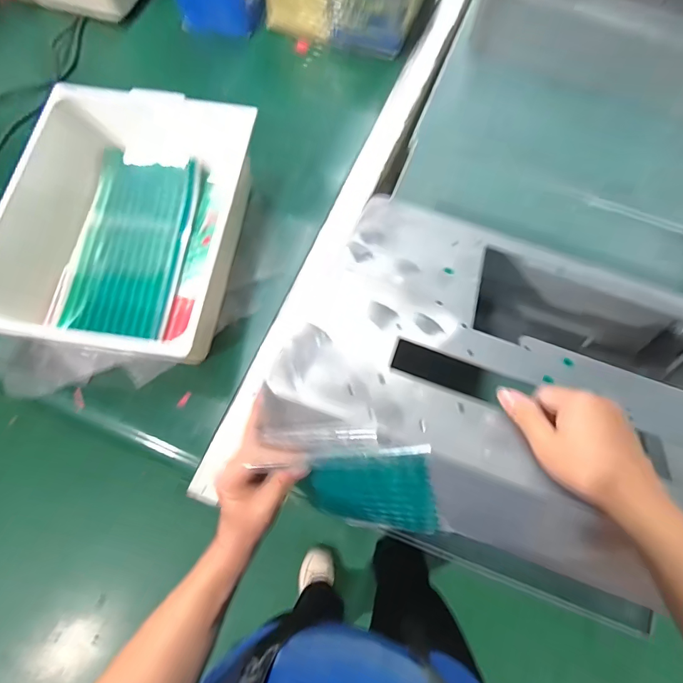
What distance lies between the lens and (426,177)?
2.852 feet

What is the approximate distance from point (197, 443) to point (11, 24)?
0.92 metres

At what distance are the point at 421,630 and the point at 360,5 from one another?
967 mm

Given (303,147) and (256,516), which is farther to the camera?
(303,147)

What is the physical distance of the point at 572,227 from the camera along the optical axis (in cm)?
81.3

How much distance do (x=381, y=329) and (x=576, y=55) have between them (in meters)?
0.74

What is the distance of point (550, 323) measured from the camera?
610 mm

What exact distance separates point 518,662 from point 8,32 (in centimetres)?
192.3

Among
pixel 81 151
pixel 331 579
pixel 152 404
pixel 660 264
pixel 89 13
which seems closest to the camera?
pixel 152 404

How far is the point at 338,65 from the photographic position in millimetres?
862

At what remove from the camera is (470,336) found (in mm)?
396

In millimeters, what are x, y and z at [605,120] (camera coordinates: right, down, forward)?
(478, -398, 778)

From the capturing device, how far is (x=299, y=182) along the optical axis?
27.71 inches

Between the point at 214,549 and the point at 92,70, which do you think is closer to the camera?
the point at 214,549

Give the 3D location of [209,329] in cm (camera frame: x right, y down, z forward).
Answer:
(-18.4, -1.6, 60.1)

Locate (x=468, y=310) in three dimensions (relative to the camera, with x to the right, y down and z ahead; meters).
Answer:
(0.127, -0.030, 0.423)

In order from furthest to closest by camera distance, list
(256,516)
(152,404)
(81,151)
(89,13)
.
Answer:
(89,13) → (81,151) → (152,404) → (256,516)

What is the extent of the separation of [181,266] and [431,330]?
41.0cm

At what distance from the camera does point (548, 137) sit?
32.36 inches

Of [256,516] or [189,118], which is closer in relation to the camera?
[256,516]

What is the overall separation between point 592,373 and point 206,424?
46.1cm

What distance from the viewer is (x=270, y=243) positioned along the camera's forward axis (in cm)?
65.1

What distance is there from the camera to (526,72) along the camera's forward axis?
80.5 cm
